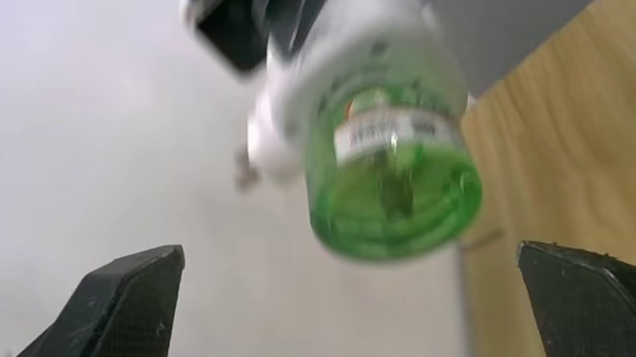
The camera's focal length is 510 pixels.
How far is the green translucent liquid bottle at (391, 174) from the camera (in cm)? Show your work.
Actual size ~ 4.5 cm
Opposite edges: (381, 86), (402, 257)
Size in pixels = sqrt((402 - 381)**2 + (257 - 86)**2) = 172 px
Distance = focal length * actual size / size in pixels = 510 * 4.5 / 172 = 13.3 cm
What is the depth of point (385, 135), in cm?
11.8
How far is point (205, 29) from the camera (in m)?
0.223
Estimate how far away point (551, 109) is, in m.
0.454
